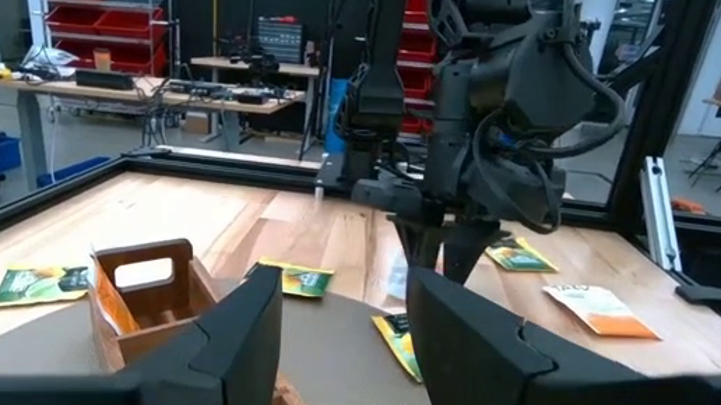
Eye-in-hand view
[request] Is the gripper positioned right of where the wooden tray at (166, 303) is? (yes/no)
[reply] yes
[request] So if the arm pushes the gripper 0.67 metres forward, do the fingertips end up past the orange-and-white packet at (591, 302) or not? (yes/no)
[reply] yes
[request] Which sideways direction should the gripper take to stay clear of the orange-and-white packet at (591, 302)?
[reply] left
